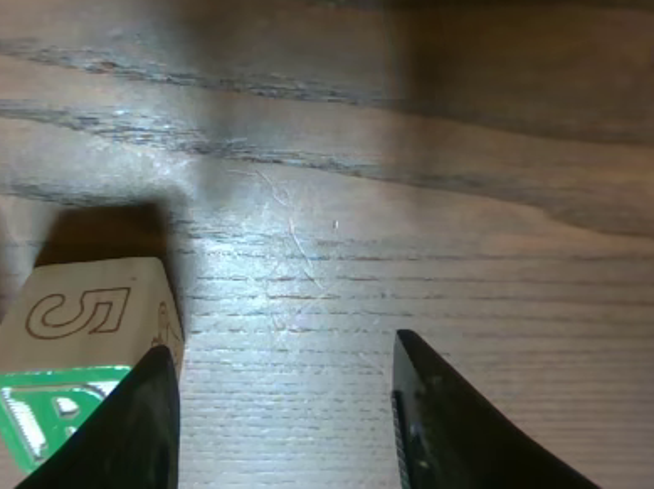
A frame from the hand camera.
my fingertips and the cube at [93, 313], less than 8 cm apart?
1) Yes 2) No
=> 1)
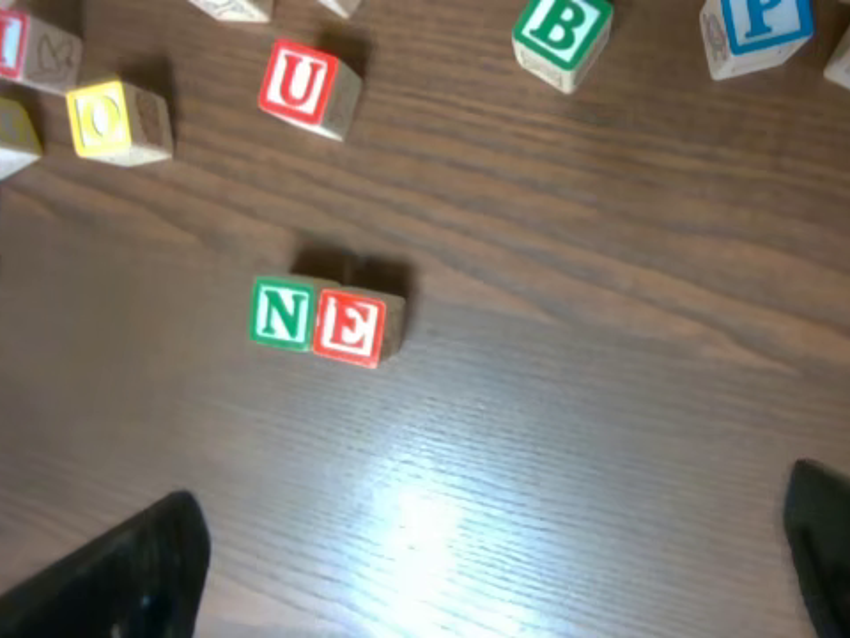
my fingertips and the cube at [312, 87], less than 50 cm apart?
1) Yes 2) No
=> 1)
